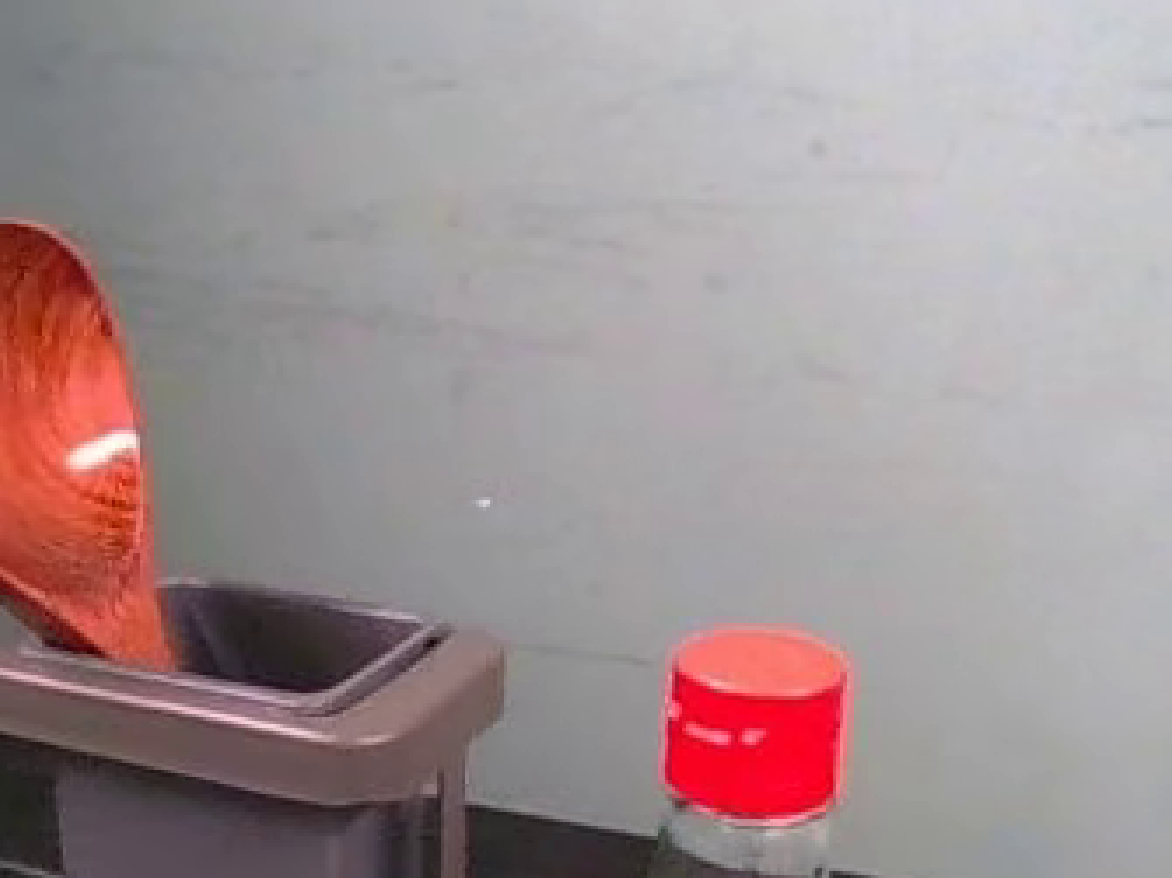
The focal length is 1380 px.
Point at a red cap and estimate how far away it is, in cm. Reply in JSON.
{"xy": [757, 694], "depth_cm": 20.6}
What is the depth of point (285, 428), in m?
0.865
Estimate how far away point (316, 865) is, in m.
0.232
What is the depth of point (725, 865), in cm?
21.8
